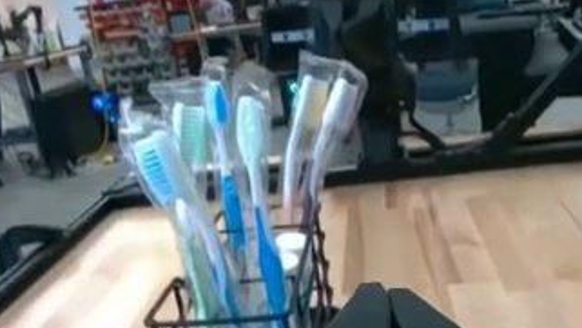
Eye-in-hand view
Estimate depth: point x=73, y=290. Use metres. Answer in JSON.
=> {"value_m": 0.592}
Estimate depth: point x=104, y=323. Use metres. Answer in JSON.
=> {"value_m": 0.524}
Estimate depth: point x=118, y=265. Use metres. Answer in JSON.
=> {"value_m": 0.639}
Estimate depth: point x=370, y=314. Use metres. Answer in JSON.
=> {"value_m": 0.091}
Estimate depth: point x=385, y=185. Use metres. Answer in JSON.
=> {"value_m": 0.751}
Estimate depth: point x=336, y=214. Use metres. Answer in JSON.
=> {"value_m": 0.683}
